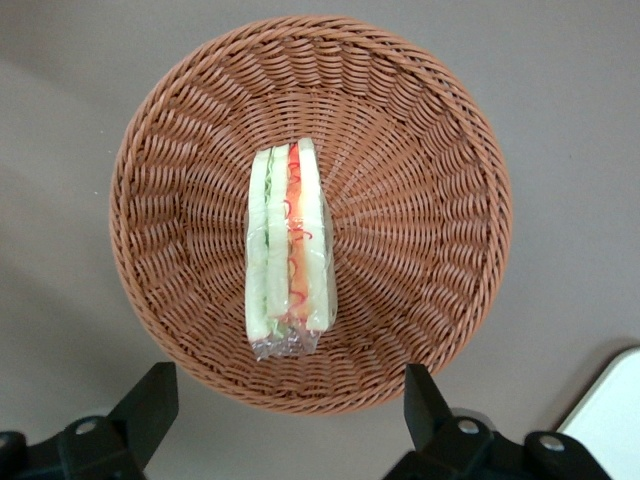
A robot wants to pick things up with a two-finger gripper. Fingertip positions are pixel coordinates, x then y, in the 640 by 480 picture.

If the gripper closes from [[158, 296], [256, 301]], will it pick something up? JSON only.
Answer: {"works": false, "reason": "finger_hits_object"}

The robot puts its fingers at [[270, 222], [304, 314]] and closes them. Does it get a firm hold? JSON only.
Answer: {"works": false, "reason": "finger_hits_object"}

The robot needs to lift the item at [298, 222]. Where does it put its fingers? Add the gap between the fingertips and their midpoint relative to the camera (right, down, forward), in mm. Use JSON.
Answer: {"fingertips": [[239, 276], [337, 261]], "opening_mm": 63, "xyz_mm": [-22, 15, 243]}

